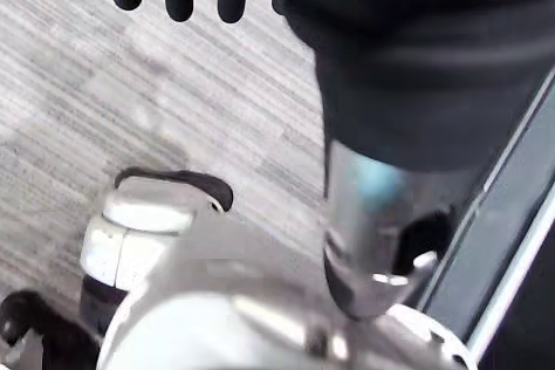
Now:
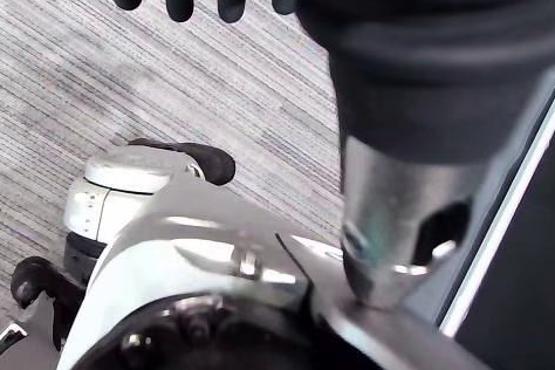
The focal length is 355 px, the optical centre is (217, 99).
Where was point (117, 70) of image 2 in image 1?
[110, 97]
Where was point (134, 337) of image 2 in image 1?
out of view
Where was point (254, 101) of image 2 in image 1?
[254, 127]
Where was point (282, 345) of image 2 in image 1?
moved
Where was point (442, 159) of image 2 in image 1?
on the gripper
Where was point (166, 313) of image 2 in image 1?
out of view
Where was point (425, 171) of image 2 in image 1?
on the gripper
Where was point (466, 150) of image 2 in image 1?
on the gripper
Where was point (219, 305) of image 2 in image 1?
out of view
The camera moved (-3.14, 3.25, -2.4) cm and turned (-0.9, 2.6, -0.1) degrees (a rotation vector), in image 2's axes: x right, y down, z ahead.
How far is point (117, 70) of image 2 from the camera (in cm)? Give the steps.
Same point in image 1: (110, 97)
Lens distortion: small
Corrected for the turn = (110, 97) rotated by (0.9, -2.6, 0.1) degrees = (92, 91)
Parallax in x = 92 − 117 = -25 px
Pixels from centre = 92 − 217 = -125 px
Depth = (focal length × move right − pixels from centre × move ahead) ÷ parallax = (355 × (-3.14) − (-125) × (-2.4)) ÷ (-25) = (-1114.7 − 300) ÷ (-25) = -1414.7 ÷ (-25) = 56.6 cm
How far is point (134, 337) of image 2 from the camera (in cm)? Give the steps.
Same point in image 1: out of view, so can't triangulate
Depth by eye ≈ 8.8 cm
